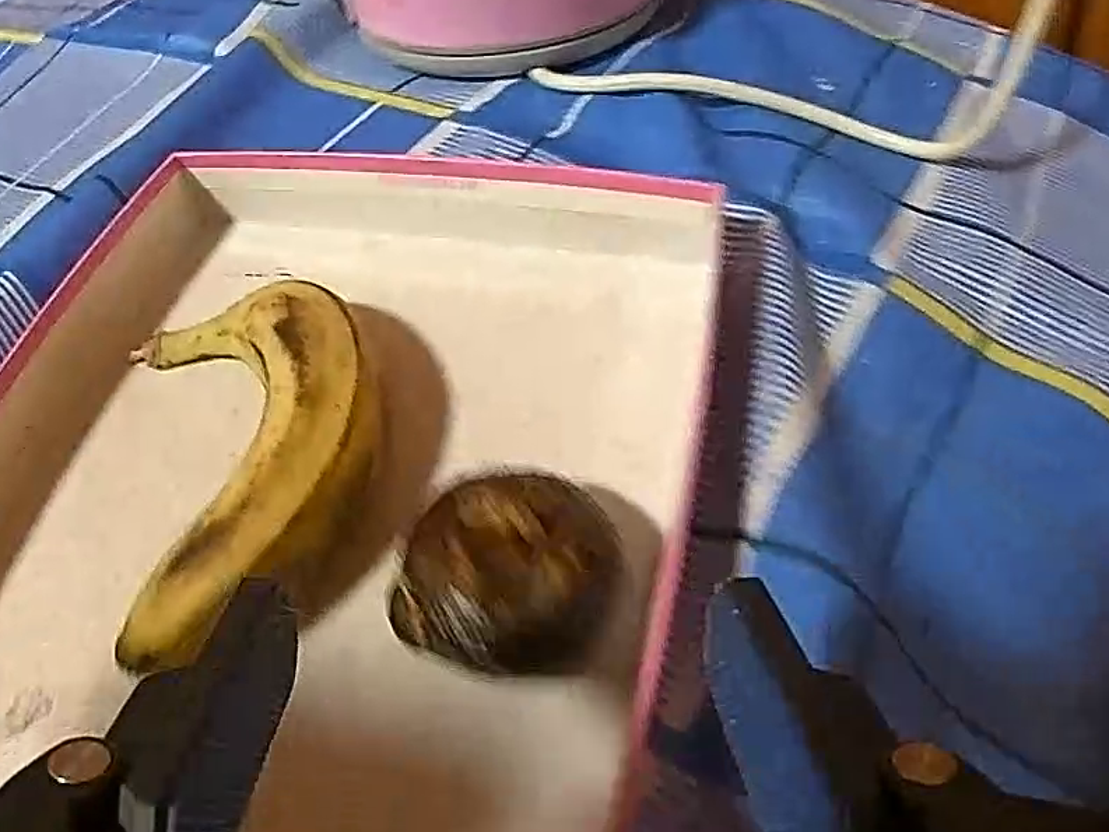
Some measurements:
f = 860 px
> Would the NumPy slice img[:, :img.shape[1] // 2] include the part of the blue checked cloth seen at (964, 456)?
no
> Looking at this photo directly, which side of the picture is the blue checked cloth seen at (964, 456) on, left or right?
right
